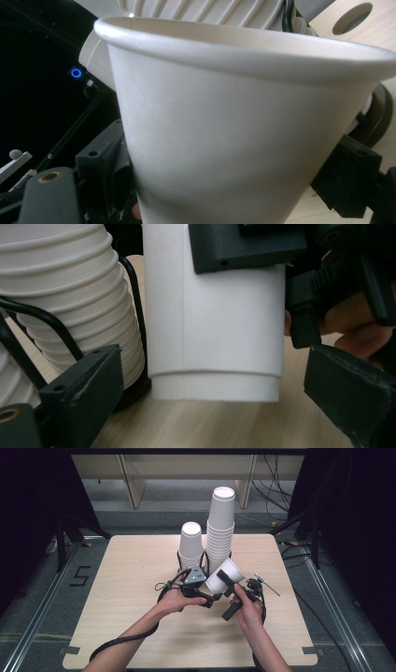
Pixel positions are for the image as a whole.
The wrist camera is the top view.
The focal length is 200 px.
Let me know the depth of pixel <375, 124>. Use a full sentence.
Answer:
Pixel <375, 124> sits 0.163 m from the camera.
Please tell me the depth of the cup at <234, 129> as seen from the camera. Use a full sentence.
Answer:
The z-distance from the camera to the cup at <234, 129> is 0.045 m.
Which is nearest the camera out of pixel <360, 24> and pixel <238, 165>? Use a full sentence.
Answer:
Between pixel <360, 24> and pixel <238, 165>, the one more in the foreground is pixel <238, 165>.
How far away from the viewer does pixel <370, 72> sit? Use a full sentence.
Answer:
The range from the camera to pixel <370, 72> is 0.039 m.
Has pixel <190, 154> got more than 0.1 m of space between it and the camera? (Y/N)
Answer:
N
